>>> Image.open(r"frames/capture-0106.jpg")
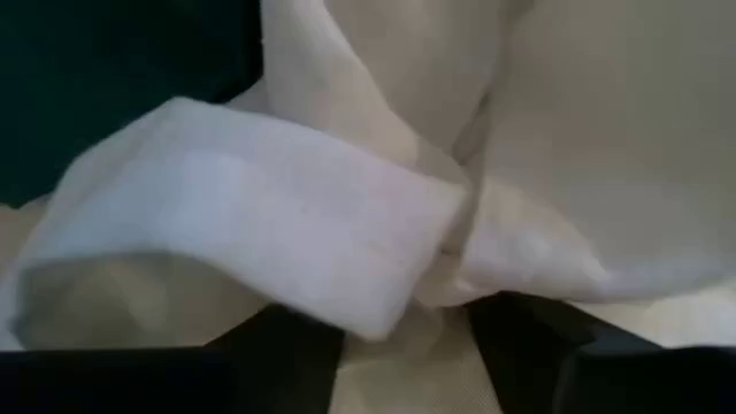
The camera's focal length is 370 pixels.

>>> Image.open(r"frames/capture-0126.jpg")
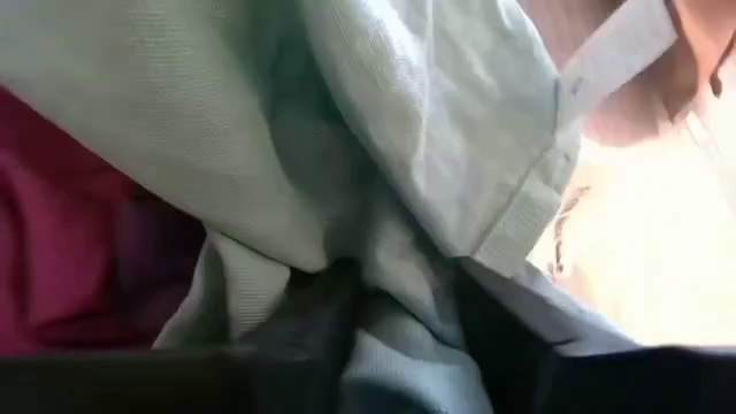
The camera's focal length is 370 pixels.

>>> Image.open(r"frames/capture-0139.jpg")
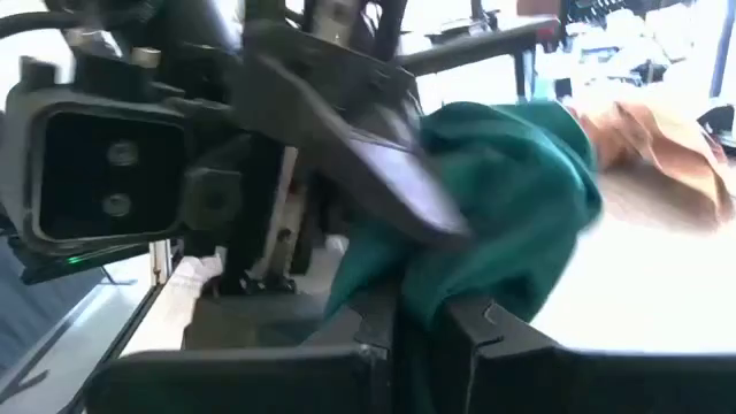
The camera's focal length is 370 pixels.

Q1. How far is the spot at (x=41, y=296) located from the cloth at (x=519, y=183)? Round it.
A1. around 250 centimetres

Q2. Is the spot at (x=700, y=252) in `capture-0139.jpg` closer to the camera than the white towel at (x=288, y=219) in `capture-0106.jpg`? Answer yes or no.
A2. no

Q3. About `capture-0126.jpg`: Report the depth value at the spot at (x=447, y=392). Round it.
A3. around 7 centimetres

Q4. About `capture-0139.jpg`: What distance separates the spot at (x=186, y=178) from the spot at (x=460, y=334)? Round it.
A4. around 11 centimetres

